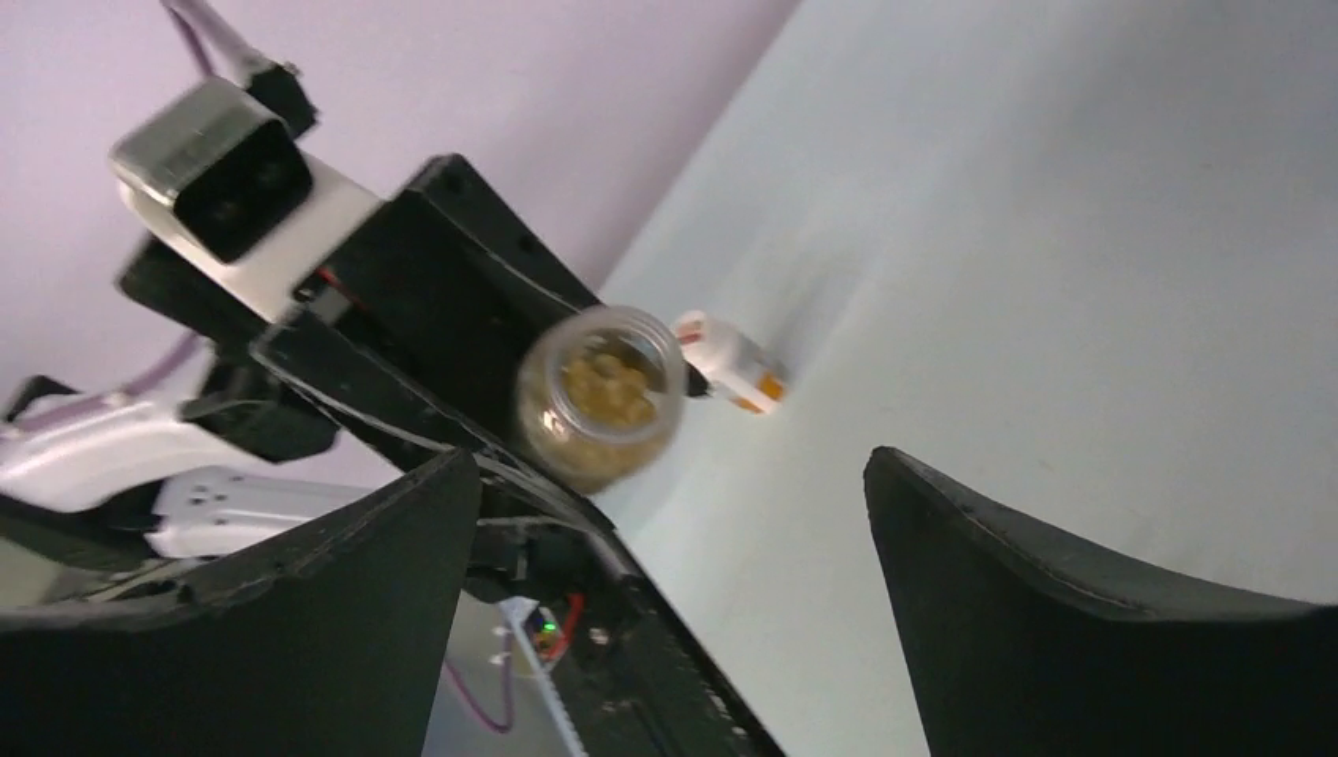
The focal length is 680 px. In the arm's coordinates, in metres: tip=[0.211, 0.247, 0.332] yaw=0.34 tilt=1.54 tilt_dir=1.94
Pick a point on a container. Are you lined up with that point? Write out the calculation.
Container: pixel (601, 382)
Spot straight below the gripper: (1086, 697)
Error right in the image ≈ -0.028 m
Error up in the image ≈ 0.035 m
Image right, in the arm's axes = (cos(yaw), sin(yaw)) = (cos(0.34), sin(0.34)) = (0.943, 0.333)
Image up, in the arm's axes = (-sin(yaw), cos(yaw)) = (-0.333, 0.943)
Move = error right * image right + error up * image up = -0.028 * (0.943, 0.333) + 0.035 * (-0.333, 0.943) = (-0.038, 0.024) m
Goal = tip + move = (0.211, 0.247) + (-0.038, 0.024) = (0.173, 0.271) m
Length of the move = sqrt((-0.038)^2 + 0.024^2) = 0.045 m
Lined up (within 0.02 m)? 0.045 >= 0.02, so no
